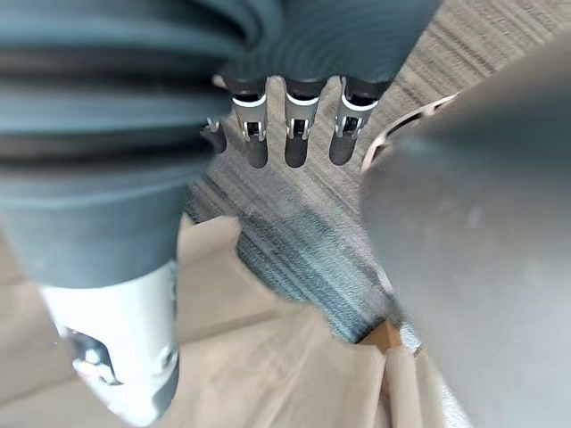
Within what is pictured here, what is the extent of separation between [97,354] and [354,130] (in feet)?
0.48

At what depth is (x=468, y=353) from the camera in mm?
75

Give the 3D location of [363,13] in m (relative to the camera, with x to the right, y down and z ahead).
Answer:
(0.019, -0.048, 0.061)

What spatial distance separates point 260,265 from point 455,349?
1.926 ft

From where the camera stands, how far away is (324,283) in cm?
61.8

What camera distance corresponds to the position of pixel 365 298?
0.60 metres

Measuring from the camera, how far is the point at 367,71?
82 mm

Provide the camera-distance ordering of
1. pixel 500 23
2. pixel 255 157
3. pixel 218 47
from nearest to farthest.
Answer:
1. pixel 218 47
2. pixel 255 157
3. pixel 500 23

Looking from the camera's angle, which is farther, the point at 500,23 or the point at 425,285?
the point at 500,23

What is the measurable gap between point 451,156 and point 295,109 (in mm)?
85

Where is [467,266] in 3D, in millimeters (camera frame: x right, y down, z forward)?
(50, 11, 71)

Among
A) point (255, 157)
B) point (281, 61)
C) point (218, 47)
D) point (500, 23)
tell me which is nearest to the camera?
point (218, 47)

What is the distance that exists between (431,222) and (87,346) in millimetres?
100

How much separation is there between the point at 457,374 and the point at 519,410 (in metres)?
0.02

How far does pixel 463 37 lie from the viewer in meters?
0.49

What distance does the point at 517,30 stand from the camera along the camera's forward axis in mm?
463

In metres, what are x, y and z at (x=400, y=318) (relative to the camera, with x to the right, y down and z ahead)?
(0.263, 0.203, 0.579)

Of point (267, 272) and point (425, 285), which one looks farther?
point (267, 272)

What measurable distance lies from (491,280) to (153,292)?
84mm

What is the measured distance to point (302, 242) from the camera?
2.037ft

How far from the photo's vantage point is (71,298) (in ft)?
0.20

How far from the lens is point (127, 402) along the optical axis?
77mm
